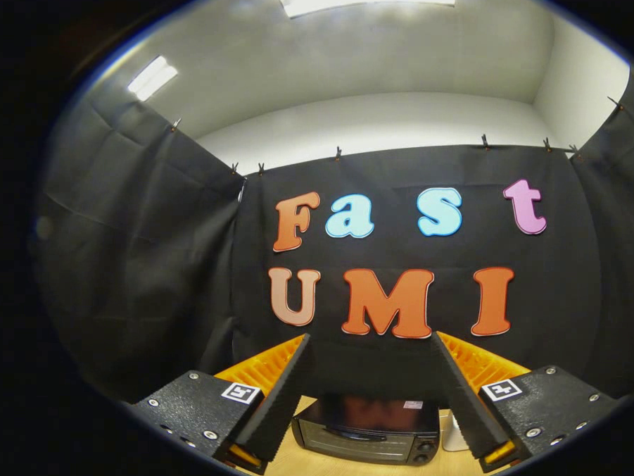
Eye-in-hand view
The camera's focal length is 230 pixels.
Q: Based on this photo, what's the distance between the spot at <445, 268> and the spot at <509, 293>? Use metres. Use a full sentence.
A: Measured point to point, the spot at <445, 268> and the spot at <509, 293> are 0.268 metres apart.
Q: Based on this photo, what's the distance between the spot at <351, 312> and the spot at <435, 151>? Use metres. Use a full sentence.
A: Measured point to point, the spot at <351, 312> and the spot at <435, 151> are 0.857 metres apart.
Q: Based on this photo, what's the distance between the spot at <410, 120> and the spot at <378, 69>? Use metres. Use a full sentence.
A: Measured point to point, the spot at <410, 120> and the spot at <378, 69> are 0.701 metres apart.
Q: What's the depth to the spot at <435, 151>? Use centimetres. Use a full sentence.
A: The spot at <435, 151> lies at roughly 85.4 centimetres from the camera.
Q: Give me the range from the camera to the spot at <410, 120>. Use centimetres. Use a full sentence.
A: From the viewpoint of this photo, the spot at <410, 120> is 162.6 centimetres away.
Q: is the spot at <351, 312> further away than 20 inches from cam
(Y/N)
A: Y.
